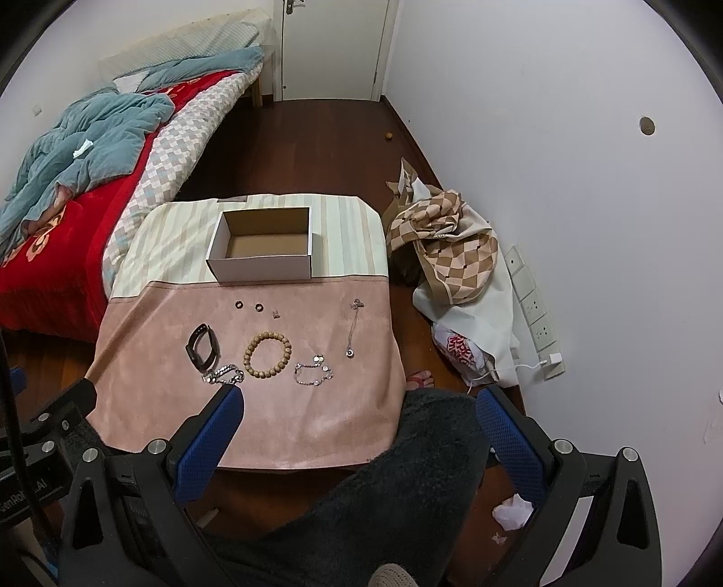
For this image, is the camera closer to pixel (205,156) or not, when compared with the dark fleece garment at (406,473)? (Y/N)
N
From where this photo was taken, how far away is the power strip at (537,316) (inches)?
28.7 inches
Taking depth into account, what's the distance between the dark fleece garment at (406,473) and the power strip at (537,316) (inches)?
26.7 inches
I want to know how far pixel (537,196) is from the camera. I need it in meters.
0.669 meters
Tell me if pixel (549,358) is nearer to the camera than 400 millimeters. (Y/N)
N
